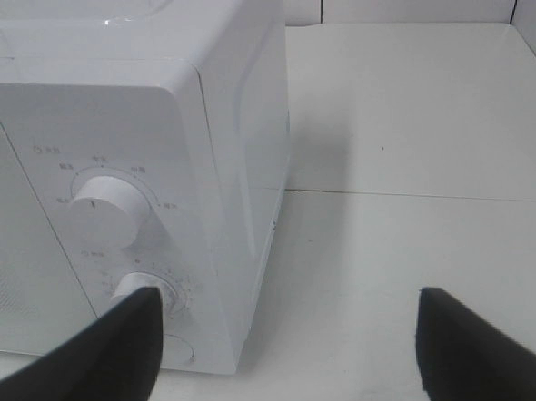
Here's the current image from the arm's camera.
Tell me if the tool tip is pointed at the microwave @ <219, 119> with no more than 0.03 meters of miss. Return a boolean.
false
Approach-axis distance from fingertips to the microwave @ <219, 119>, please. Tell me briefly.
Estimated 0.163 meters.
